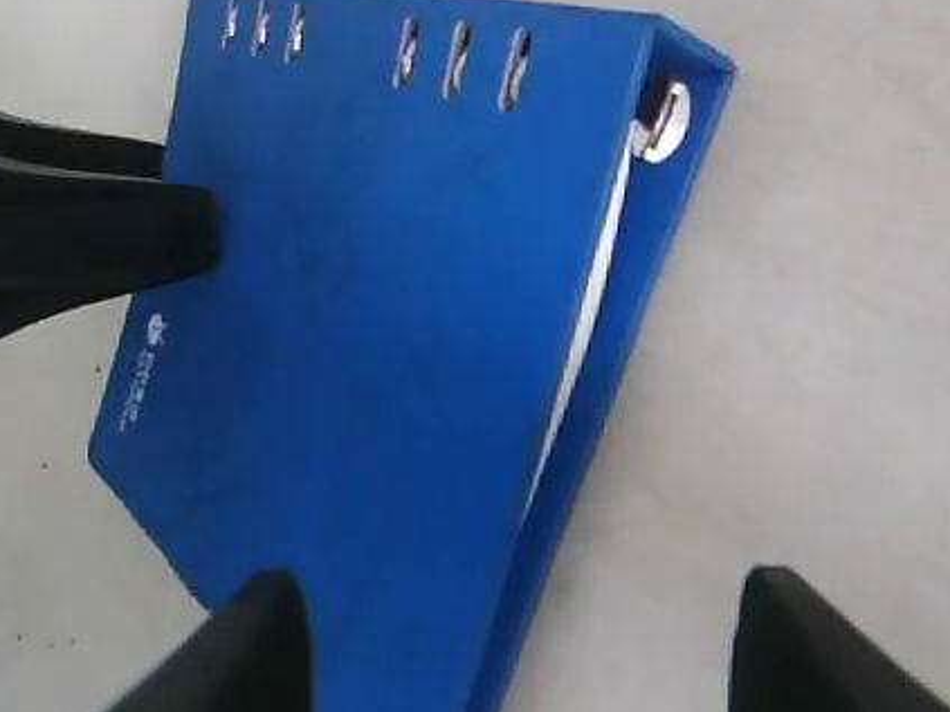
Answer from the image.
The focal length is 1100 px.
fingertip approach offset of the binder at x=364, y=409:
0.10 metres
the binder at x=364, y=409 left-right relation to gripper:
left
